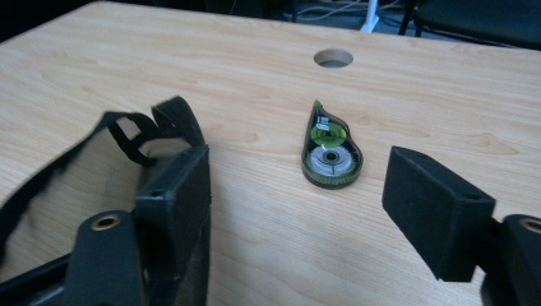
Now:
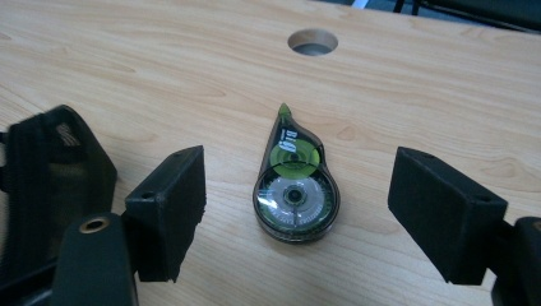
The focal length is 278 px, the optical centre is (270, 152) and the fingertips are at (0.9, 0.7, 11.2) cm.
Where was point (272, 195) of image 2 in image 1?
[315, 157]
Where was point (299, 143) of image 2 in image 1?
[330, 125]
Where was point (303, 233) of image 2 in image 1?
[338, 179]
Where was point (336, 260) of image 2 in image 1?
[362, 198]
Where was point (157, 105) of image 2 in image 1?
[219, 105]
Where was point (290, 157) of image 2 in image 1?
[325, 133]
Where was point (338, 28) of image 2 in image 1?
[352, 48]
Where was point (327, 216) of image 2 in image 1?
[354, 167]
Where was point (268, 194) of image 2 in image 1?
[312, 156]
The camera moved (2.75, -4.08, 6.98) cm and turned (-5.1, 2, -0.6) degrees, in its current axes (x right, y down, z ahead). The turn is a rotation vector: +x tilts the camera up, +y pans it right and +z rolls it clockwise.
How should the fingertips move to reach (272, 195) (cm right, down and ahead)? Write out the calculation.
Match in image 1: (315, 157)
Lens distortion: small
Without the rotation = (315, 157) rotated by (5.1, -2, 0.6) degrees = (305, 133)
Parallax in y = 133 − 195 = -62 px
Pixels from centre = 133 − 152 = -19 px
Depth = (focal length × move down − pixels from centre × move ahead) / parallax = (278 × (-4.08) − (-19) × 6.98) / (-62) = (-1134.24 − (-132.62)) / (-62) = -1001.62 / (-62) = 16.2 cm
Right of the camera = (x − centre x) × depth / focal length = (272 − 270) × 16.2 / 278 = 0.1 cm
Down from the camera = (y − centre y) × depth / focal length = (195 − 152) × 16.2 / 278 = 2.5 cm
Offset = (right, down, depth) − fingertips = (0.1, 2.5, 16.2) − (0.9, 0.7, 11.2) = (-0.8, 1.8, 5.0) cm
If I closed now, would that point be between the fingertips? no
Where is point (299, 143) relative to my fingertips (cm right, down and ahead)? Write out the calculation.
Match in image 1: (330, 125)
Lens distortion: small
Without the rotation = (330, 125) rotated by (5.1, -2, 0.6) degrees = (321, 101)
Parallax in y = 101 − 143 = -42 px
Pixels from centre = 101 − 152 = -51 px
Depth = (focal length × move down − pixels from centre × move ahead) / parallax = (278 × (-4.08) − (-51) × 6.98) / (-42) = (-1134.24 − (-355.98)) / (-42) = -778.26 / (-42) = 18.5 cm
Right of the camera = (x − centre x) × depth / focal length = (299 − 270) × 18.5 / 278 = 1.9 cm
Down from the camera = (y − centre y) × depth / focal length = (143 − 152) × 18.5 / 278 = -0.6 cm
Offset = (right, down, depth) − fingertips = (1.9, -0.6, 18.5) − (0.9, 0.7, 11.2) = (1.0, -1.3, 7.3) cm
If I closed now, would that point be between the fingertips? no
